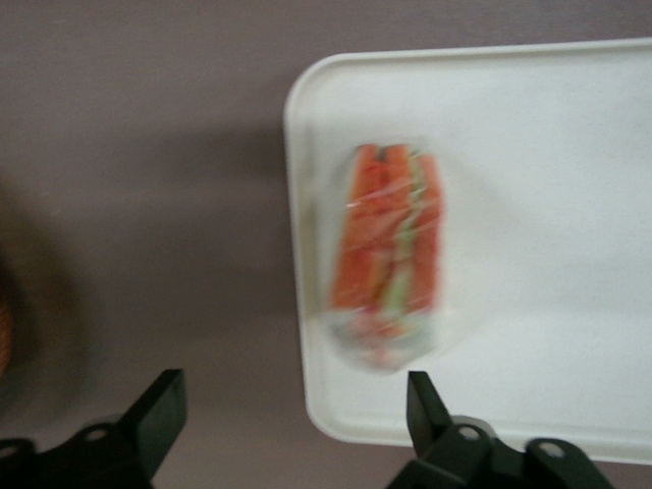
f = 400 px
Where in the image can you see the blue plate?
I'd need a view that shows the blue plate, and this one doesn't.

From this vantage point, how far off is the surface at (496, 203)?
9.1 inches

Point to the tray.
(550, 153)

